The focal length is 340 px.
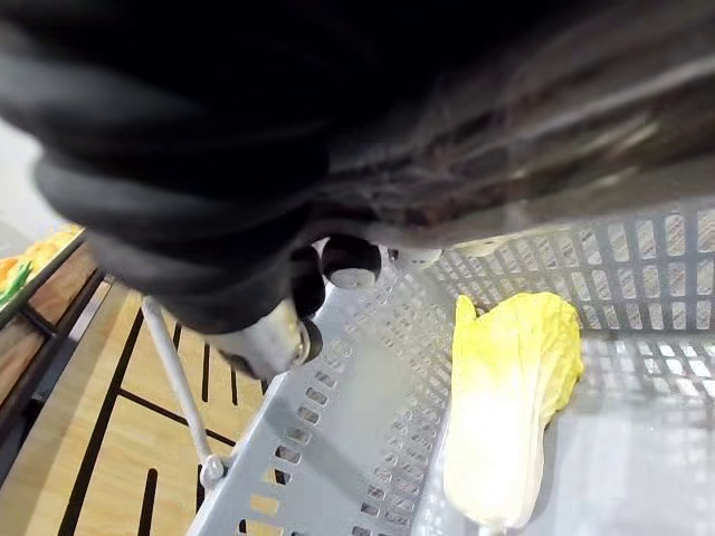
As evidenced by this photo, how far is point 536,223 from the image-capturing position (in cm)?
6.6

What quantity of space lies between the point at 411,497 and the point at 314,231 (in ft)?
0.89

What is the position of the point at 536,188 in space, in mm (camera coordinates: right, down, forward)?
(33, -17, 60)

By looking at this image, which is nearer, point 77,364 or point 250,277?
point 250,277

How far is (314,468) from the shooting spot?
0.21 meters

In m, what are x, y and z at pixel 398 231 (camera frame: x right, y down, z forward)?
(0.011, -0.012, 0.078)

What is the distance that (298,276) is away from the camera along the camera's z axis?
9.6cm

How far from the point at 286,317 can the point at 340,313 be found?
13.9 centimetres

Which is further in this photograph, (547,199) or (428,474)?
(428,474)

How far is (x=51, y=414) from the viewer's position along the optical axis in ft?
1.44

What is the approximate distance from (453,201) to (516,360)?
0.22 metres

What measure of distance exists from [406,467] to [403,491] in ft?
0.06

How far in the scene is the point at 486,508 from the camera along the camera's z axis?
22.8cm

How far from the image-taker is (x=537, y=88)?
0.05m

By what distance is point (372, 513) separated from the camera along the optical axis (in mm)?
242

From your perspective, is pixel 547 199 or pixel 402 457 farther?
pixel 402 457

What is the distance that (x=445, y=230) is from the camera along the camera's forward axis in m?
0.07

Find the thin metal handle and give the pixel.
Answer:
(174, 380)
